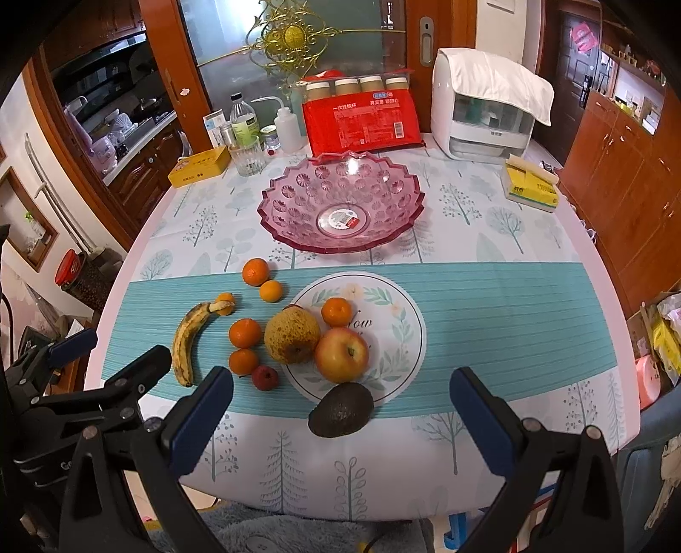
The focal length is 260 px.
### If you listed the objects in the order a Hebrew reader scans a line, which comes last, the apple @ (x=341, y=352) or the banana?
the banana

### In a photo editor, should I drag the apple right or left to bring it horizontally closer to the banana?
left

